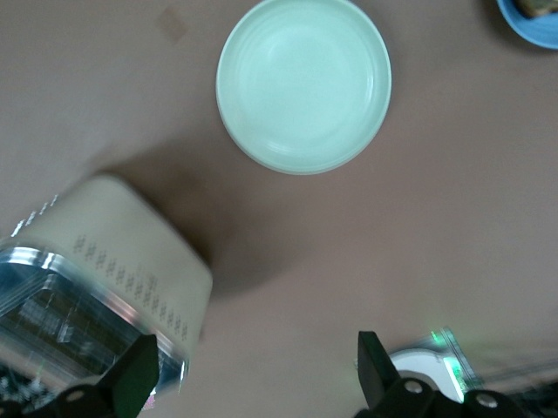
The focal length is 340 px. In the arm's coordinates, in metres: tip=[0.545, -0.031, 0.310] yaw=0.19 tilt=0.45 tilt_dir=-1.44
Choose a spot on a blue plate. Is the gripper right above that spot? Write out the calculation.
Blue plate: at (534, 20)
Where the gripper would land: (279, 138)
Error right in the image ≈ 0.274 m
Error up in the image ≈ 0.128 m
Image right, in the arm's axes = (cos(yaw), sin(yaw)) = (cos(0.19), sin(0.19)) = (0.982, 0.189)
Image up, in the arm's axes = (-sin(yaw), cos(yaw)) = (-0.189, 0.982)
Move = error right × image right + error up × image up = 0.274 × (0.982, 0.189) + 0.128 × (-0.189, 0.982) = (0.245, 0.177) m
New position = tip + move = (0.545, -0.031) + (0.245, 0.177) = (0.790, 0.146) m
Distance to move = √(0.245² + 0.177²) = 0.302 m
Lined up (within 0.02 m)? 0.302 ≥ 0.02, so no
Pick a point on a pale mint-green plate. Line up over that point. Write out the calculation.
Pale mint-green plate: at (303, 82)
Where the gripper would land: (279, 138)
Error right in the image ≈ 0.030 m
Error up in the image ≈ 0.067 m
Image right, in the arm's axes = (cos(yaw), sin(yaw)) = (cos(0.19), sin(0.19)) = (0.982, 0.189)
Image up, in the arm's axes = (-sin(yaw), cos(yaw)) = (-0.189, 0.982)
Move = error right × image right + error up × image up = 0.030 × (0.982, 0.189) + 0.067 × (-0.189, 0.982) = (0.017, 0.071) m
New position = tip + move = (0.545, -0.031) + (0.017, 0.071) = (0.562, 0.040) m
Distance to move = √(0.017² + 0.071²) = 0.073 m
Lined up before moving (within 0.02 m)? 0.073 ≥ 0.02, so no
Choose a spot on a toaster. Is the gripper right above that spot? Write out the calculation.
Toaster: at (97, 271)
Where the gripper would land: (279, 138)
Error right in the image ≈ -0.185 m
Error up in the image ≈ -0.089 m
Image right, in the arm's axes = (cos(yaw), sin(yaw)) = (cos(0.19), sin(0.19)) = (0.982, 0.189)
Image up, in the arm's axes = (-sin(yaw), cos(yaw)) = (-0.189, 0.982)
Move = error right × image right + error up × image up = -0.185 × (0.982, 0.189) + (-0.089) × (-0.189, 0.982) = (-0.165, -0.122) m
New position = tip + move = (0.545, -0.031) + (-0.165, -0.122) = (0.380, -0.153) m
Distance to move = √((-0.165)² + (-0.122)²) = 0.205 m
Lined up (within 0.02 m)? 0.205 ≥ 0.02, so no
